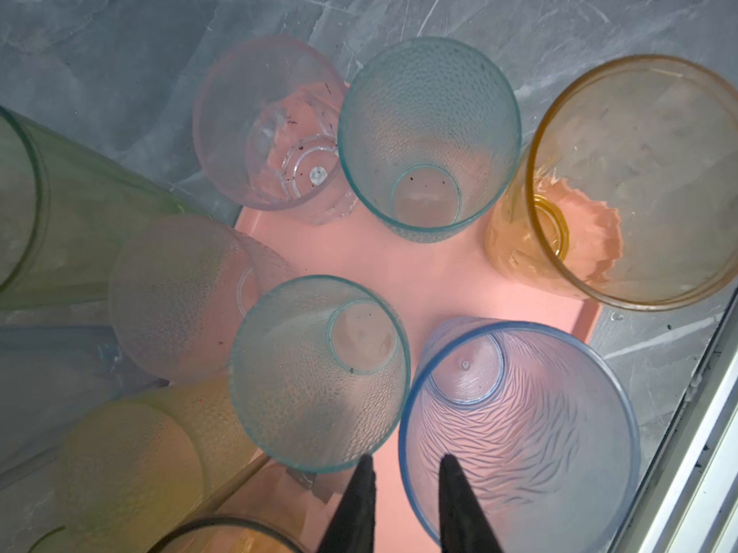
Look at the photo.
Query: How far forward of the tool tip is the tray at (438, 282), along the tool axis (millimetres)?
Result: 169 millimetres in the pointing direction.
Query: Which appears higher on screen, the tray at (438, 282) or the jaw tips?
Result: In the image, the tray at (438, 282) appears higher than the jaw tips.
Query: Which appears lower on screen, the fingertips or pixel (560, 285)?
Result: In the picture, the fingertips appear lower than pixel (560, 285).
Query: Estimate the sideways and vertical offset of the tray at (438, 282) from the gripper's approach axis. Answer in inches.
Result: The gripper should go 0.9 inches to the right and 1.1 inches down.
